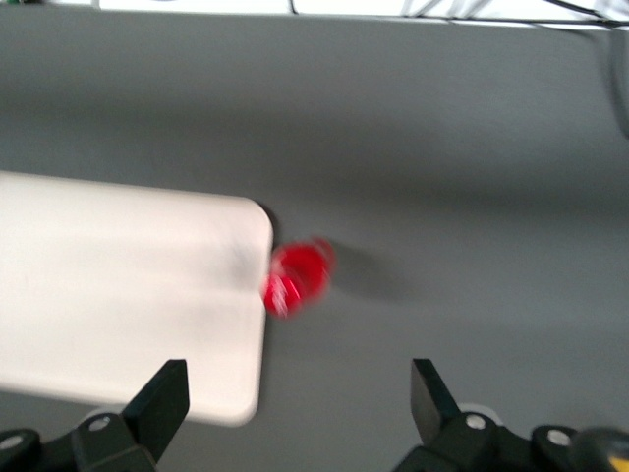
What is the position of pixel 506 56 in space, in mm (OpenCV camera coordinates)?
(199, -191, 399)

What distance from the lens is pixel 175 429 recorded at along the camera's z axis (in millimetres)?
130

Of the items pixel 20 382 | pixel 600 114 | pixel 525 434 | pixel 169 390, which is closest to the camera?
pixel 169 390

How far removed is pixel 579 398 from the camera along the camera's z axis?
41.6cm

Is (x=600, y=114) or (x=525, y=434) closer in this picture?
(x=600, y=114)

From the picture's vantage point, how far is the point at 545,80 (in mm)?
397

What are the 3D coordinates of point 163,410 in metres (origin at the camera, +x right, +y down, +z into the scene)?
(-0.049, 0.055, 0.119)

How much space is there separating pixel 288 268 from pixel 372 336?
0.607 feet

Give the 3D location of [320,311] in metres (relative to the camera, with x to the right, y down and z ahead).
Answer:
(0.002, 0.086, 0.435)

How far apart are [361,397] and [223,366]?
0.543 ft

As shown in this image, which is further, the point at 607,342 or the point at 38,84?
the point at 38,84

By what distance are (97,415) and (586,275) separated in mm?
466

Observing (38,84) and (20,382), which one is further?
(20,382)

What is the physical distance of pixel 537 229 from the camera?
409 millimetres

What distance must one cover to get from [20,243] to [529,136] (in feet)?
1.980

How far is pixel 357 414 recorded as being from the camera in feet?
1.439

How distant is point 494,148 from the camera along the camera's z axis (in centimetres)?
40.8

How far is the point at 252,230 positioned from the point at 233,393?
196 millimetres

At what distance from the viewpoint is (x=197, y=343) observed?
0.449 m

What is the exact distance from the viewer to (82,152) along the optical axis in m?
0.443

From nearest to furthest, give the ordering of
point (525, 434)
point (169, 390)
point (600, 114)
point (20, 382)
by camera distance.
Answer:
point (169, 390) → point (600, 114) → point (525, 434) → point (20, 382)

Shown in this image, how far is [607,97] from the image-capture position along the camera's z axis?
392 millimetres

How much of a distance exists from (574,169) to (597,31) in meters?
0.142
